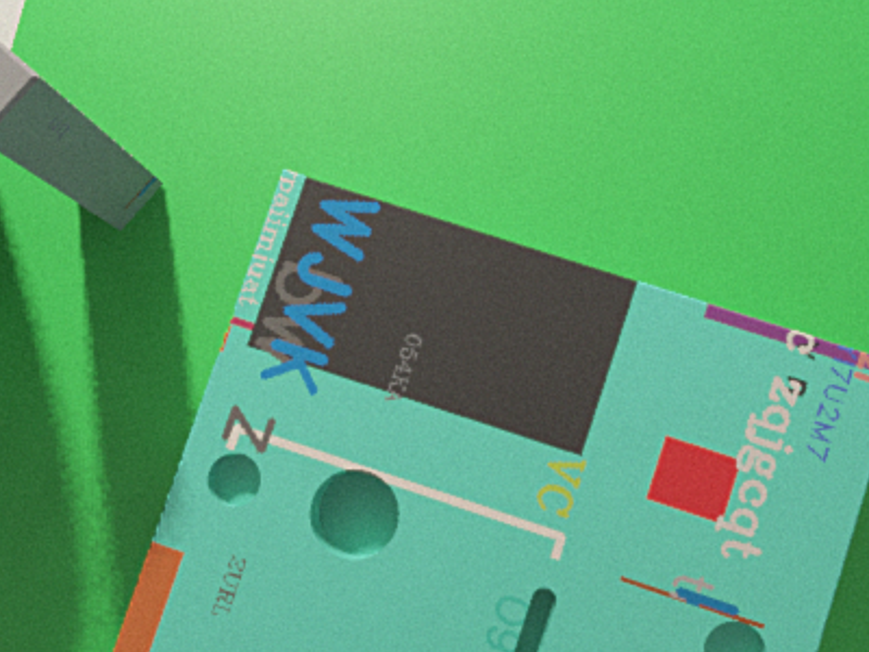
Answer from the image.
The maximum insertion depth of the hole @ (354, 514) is 0.01 m.
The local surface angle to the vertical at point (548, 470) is 90 degrees.
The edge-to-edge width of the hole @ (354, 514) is 0.02 m.
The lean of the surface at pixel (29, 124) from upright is 0 degrees.
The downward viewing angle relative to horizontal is 80 degrees.
